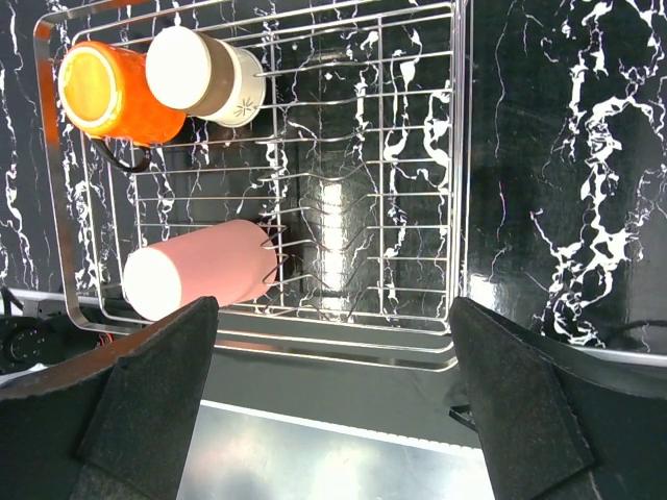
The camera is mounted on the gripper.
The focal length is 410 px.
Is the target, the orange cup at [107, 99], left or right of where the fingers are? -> Left.
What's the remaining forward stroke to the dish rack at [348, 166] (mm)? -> 257 millimetres.
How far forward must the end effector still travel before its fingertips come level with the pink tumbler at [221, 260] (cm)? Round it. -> 14 centimetres.
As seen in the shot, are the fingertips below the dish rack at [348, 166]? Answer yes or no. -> Yes.
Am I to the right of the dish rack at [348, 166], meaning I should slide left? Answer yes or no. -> No.
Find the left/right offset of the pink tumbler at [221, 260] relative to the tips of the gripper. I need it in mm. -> Left 98 millimetres.
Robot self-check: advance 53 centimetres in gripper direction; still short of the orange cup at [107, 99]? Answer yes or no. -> No.
